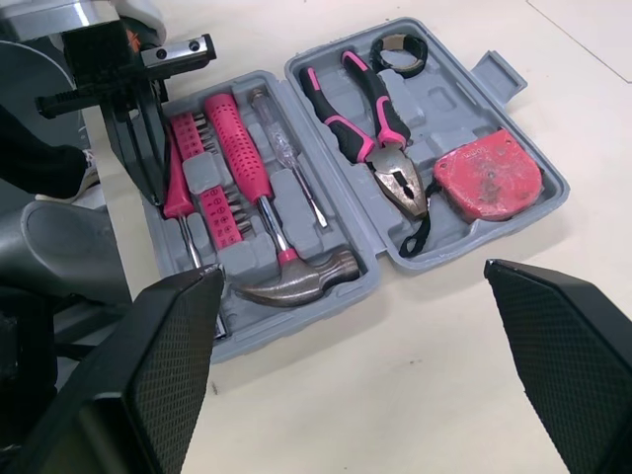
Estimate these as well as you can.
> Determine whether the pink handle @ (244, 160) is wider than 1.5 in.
No
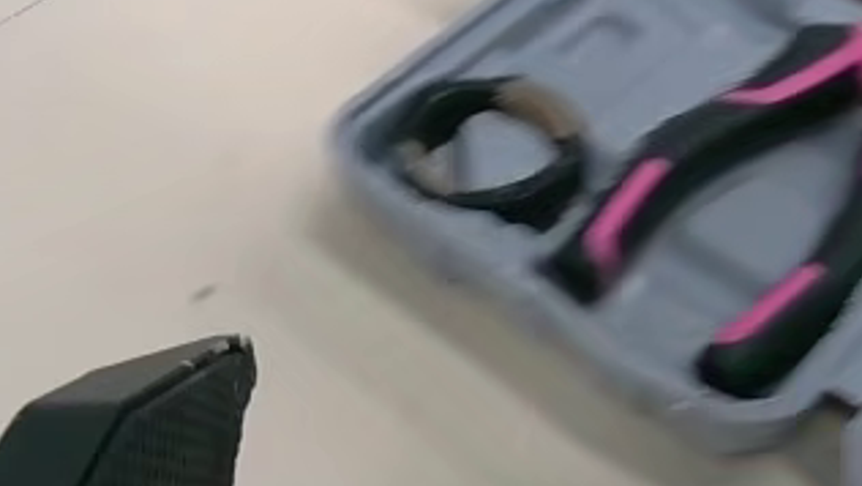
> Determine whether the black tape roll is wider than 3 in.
No
